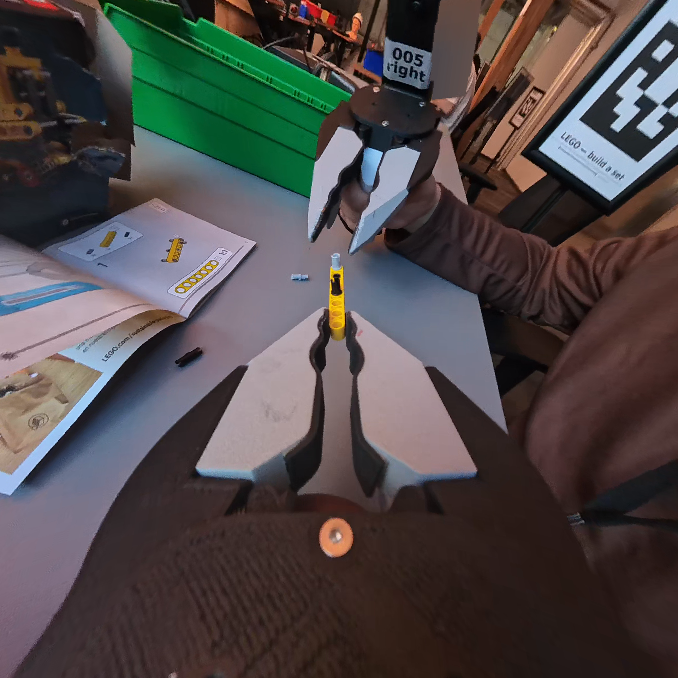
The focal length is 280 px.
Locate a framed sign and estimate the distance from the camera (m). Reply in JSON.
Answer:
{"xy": [623, 109], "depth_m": 0.544}

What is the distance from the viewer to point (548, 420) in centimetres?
29.8

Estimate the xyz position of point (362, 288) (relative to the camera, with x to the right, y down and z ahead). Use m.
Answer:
(0.025, -0.054, 0.303)

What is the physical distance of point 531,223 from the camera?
721 mm

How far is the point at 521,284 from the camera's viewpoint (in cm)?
38.2

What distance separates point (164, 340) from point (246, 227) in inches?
6.44

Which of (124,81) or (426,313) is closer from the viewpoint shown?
(124,81)

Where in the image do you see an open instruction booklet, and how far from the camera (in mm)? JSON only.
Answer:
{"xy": [147, 256], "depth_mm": 217}

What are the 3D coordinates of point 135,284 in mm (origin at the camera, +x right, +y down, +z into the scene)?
(-139, -37, 193)

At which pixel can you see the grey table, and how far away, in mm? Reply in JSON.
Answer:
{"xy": [410, 330], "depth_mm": 287}

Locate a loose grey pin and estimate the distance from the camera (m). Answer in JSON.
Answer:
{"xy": [300, 277], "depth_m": 0.271}

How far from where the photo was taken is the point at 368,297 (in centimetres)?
29.6

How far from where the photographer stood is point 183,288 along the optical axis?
0.676ft

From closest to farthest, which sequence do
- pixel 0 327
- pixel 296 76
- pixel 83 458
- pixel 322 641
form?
pixel 322 641
pixel 0 327
pixel 83 458
pixel 296 76

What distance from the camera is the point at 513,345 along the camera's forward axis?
423 mm

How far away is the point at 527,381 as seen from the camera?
0.91 metres

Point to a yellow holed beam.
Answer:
(336, 304)

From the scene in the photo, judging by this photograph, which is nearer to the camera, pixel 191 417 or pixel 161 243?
pixel 191 417

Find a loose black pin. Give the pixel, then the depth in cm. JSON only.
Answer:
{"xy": [188, 356], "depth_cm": 17.7}

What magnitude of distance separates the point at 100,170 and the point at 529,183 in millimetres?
5985

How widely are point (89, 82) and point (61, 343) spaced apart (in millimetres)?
163

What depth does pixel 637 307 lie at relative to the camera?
275mm

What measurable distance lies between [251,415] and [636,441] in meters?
0.31
